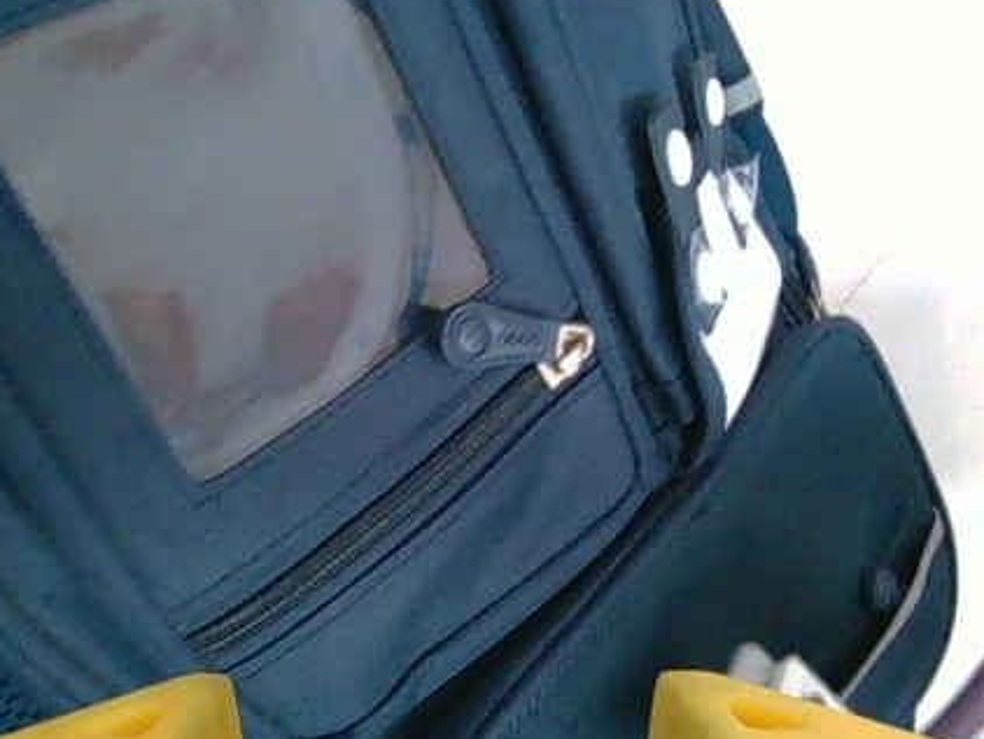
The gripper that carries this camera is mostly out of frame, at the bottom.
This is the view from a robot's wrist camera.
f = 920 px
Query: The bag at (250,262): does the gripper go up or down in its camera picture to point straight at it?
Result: up
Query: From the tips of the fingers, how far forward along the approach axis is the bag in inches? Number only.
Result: 4.4
